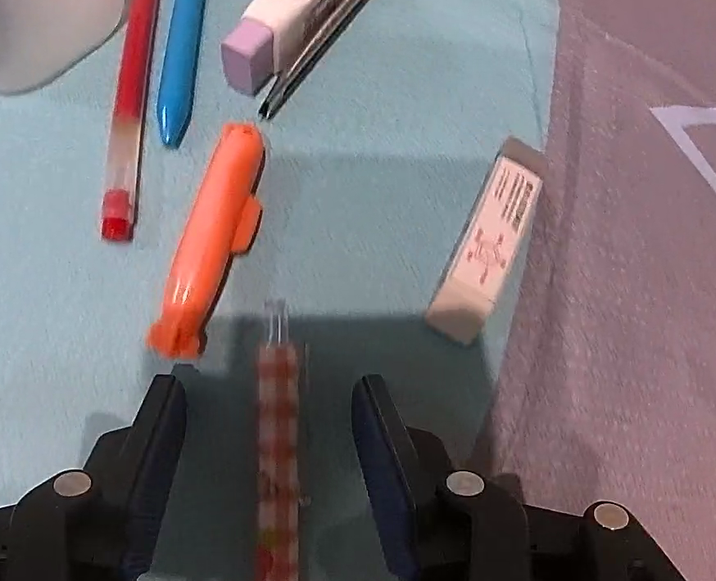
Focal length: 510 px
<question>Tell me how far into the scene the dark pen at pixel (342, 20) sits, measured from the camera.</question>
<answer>Estimated at 15.9 centimetres.</answer>
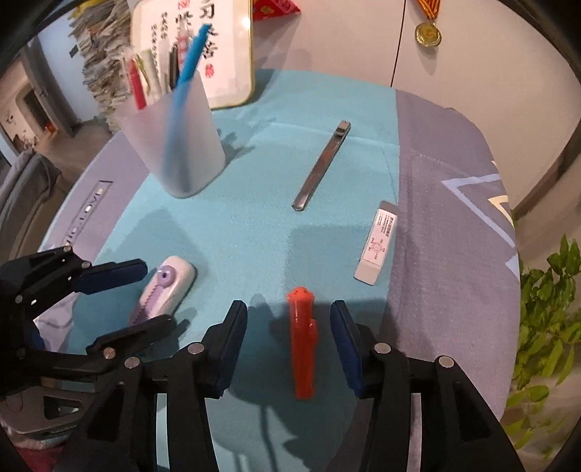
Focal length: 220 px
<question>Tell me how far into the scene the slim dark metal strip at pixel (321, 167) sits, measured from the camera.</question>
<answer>Estimated at 18.6 centimetres.</answer>
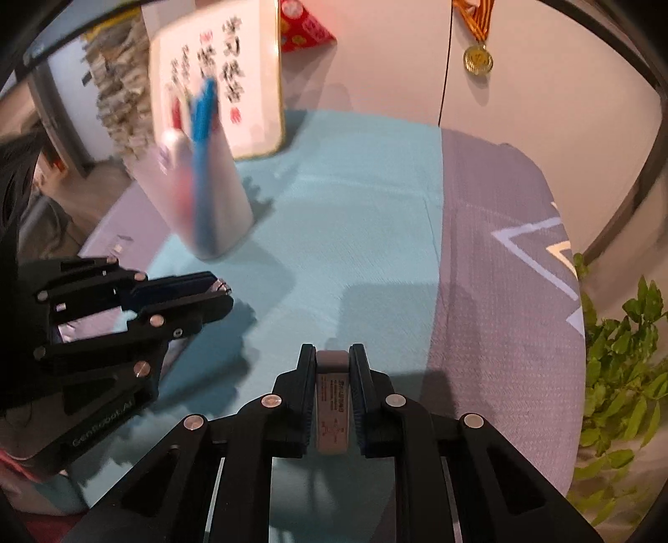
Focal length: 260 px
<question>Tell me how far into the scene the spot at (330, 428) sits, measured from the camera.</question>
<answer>Estimated at 11.0 centimetres.</answer>
